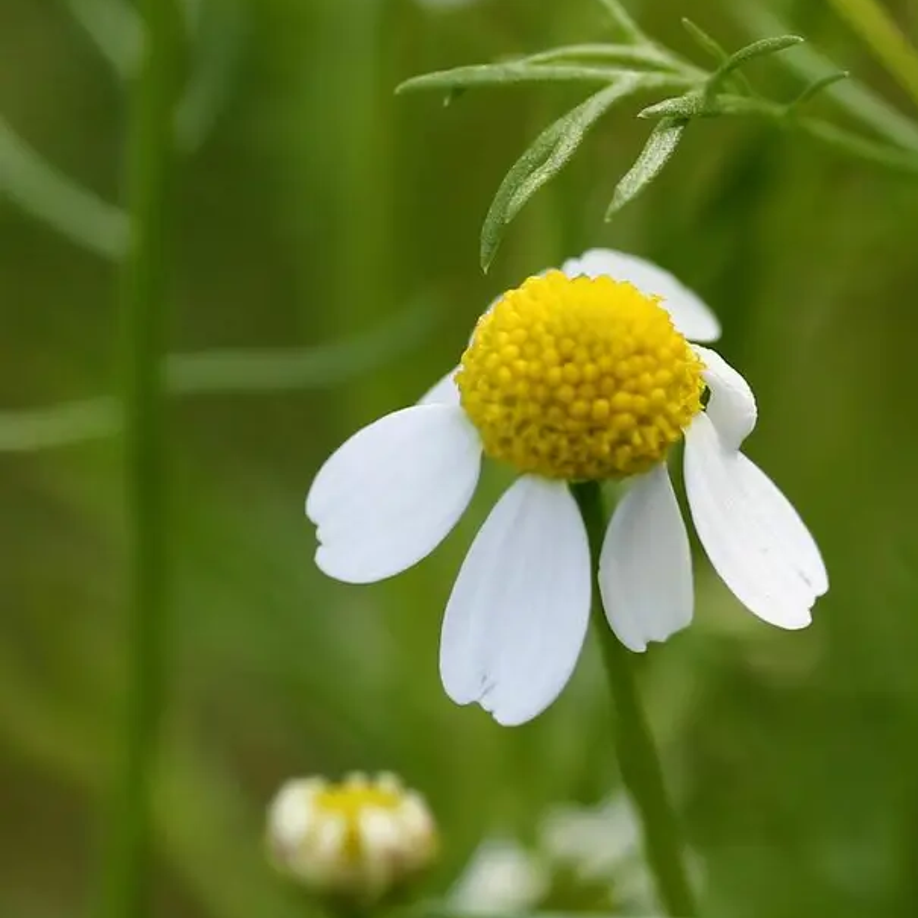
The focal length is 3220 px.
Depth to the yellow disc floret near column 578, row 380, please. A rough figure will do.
~10 cm
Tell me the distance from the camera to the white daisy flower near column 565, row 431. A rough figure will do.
~10 cm
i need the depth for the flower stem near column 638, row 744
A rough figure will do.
~11 cm
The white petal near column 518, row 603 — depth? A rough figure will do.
~10 cm
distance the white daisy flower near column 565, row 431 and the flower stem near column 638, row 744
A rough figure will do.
~1 cm
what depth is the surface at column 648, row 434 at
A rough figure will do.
~10 cm
